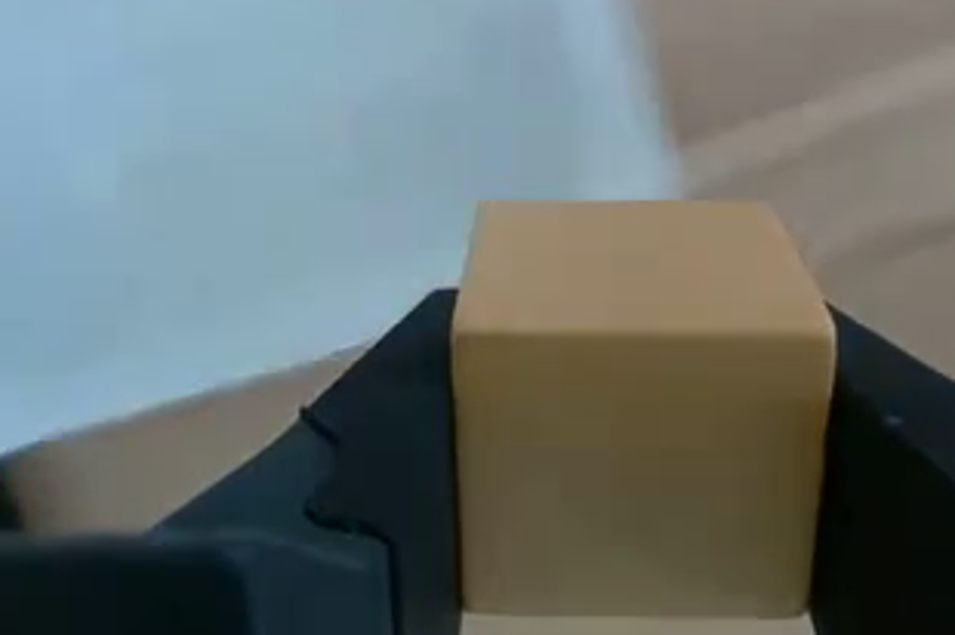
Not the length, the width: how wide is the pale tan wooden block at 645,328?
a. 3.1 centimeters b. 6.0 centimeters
a

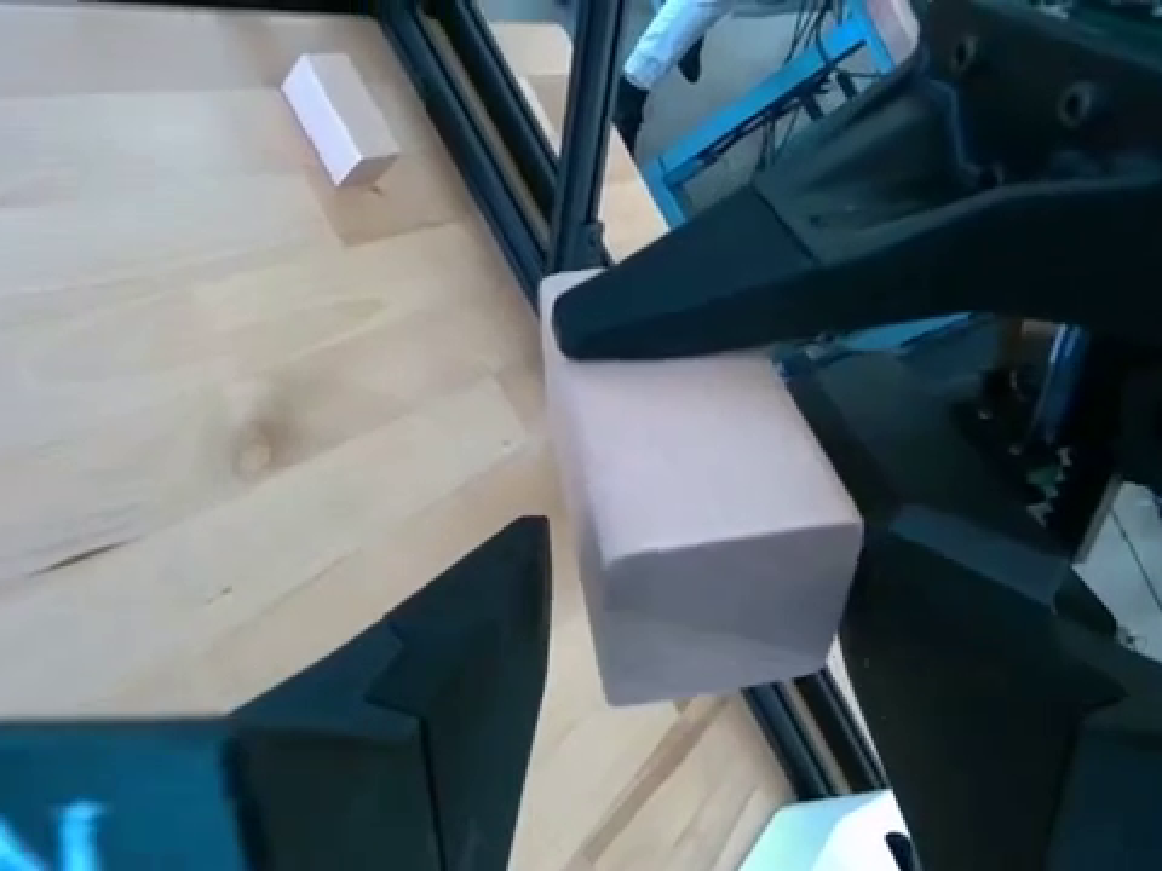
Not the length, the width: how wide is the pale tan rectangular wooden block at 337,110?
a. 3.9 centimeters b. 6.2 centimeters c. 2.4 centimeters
a

